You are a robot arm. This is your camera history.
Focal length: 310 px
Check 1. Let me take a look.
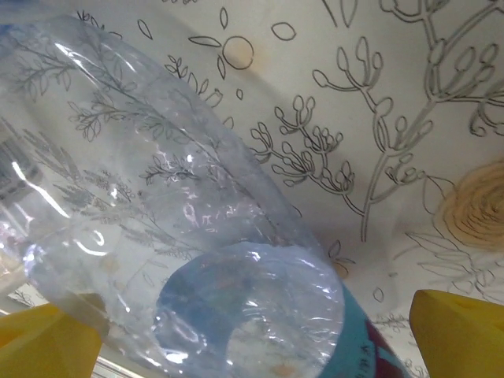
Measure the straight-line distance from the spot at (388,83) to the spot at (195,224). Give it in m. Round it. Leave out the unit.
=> 0.09
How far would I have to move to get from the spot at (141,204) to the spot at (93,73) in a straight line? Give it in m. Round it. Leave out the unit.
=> 0.05
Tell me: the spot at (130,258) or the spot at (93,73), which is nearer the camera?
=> spot at (93,73)
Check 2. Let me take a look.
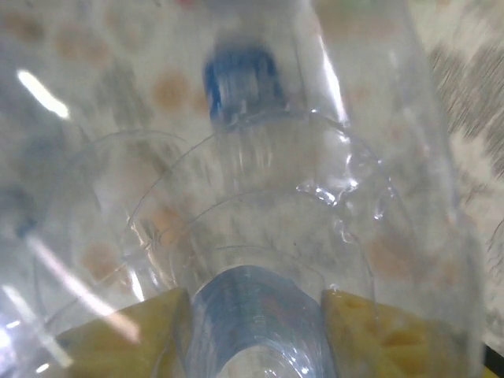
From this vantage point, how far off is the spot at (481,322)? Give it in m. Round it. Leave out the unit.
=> 0.24
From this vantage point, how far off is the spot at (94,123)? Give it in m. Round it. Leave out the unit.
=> 0.33
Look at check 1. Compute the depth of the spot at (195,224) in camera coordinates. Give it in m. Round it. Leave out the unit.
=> 0.13
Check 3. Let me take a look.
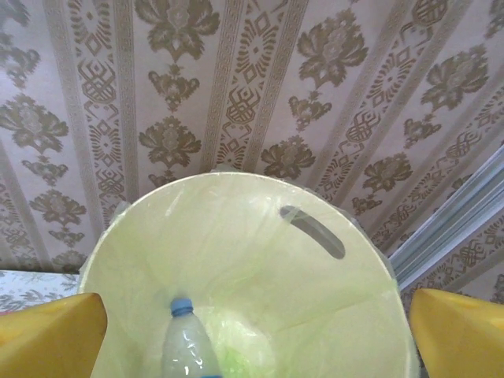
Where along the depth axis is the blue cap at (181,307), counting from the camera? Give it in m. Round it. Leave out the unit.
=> 0.39
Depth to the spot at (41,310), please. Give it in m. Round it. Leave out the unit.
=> 0.08
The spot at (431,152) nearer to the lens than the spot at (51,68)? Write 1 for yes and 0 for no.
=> 0
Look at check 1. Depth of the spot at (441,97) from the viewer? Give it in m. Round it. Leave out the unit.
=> 0.08
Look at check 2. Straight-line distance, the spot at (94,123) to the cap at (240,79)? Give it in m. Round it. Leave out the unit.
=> 0.19
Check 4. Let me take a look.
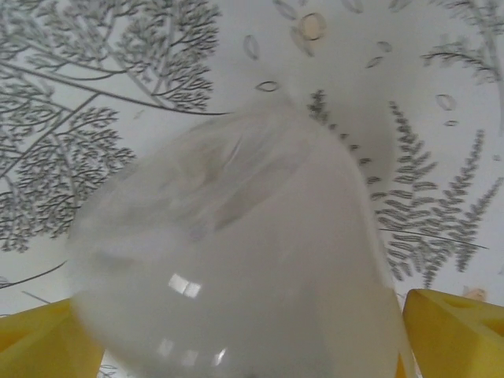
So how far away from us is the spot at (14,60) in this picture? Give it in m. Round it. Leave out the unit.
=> 0.08
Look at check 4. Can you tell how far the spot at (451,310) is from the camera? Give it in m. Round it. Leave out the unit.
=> 0.07
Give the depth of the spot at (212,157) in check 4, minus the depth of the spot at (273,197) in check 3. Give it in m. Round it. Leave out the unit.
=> -0.25
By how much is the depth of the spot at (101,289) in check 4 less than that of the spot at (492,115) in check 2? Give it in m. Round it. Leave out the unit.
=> 0.14
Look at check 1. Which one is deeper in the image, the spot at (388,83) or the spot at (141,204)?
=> spot at (141,204)
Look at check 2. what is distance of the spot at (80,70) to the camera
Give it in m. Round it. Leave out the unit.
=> 0.34
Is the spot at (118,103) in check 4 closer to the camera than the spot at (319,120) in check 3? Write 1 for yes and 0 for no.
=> 1
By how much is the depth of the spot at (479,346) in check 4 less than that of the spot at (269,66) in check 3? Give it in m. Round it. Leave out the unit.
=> 0.23
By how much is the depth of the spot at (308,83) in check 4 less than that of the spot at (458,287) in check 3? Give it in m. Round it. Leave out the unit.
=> 0.37
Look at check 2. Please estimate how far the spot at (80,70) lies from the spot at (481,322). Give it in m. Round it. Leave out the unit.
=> 0.45
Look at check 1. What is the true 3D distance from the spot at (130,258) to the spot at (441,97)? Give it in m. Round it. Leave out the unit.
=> 0.14
